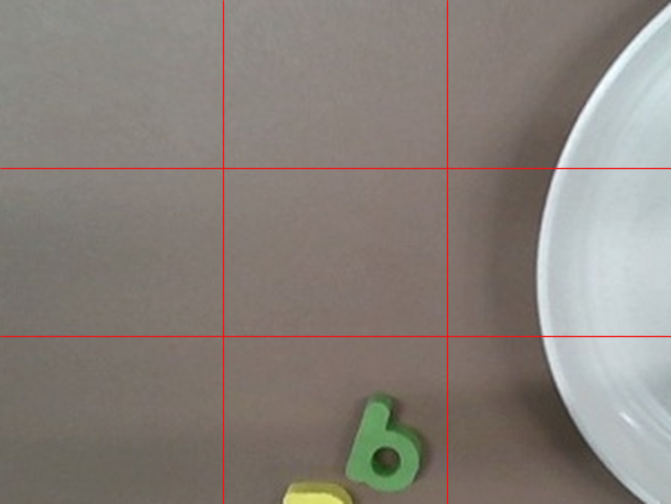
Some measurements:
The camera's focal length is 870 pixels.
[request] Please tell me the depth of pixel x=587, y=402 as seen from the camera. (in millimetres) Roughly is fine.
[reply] 258
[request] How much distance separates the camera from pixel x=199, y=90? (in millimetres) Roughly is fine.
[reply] 287
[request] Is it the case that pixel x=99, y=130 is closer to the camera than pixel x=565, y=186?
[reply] No
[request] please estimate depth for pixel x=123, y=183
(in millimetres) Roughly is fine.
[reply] 300
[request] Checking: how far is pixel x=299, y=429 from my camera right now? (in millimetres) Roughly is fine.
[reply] 309
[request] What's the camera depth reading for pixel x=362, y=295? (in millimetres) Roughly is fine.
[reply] 291
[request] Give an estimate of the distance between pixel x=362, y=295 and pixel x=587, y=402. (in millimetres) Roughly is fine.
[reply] 83
